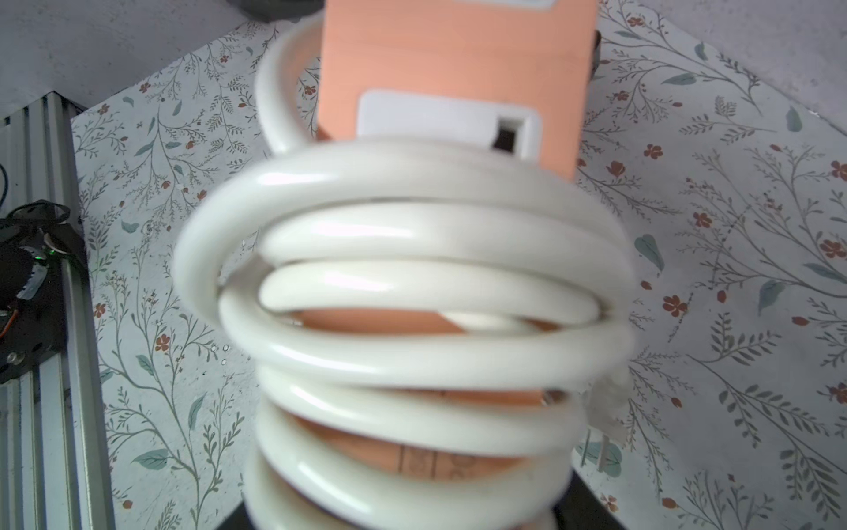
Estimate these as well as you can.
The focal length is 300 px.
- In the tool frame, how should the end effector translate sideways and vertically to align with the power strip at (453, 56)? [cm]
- Aligning the claw with the power strip at (453, 56) in the gripper's frame takes 0.6 cm right and 9.5 cm up.
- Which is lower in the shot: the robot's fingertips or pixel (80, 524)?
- Pixel (80, 524) is lower in the shot.
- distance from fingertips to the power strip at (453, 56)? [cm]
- The fingertips are 9.6 cm from the power strip at (453, 56).
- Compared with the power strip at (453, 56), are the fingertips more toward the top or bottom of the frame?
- The fingertips are nearer the bottom of the frame than the power strip at (453, 56).
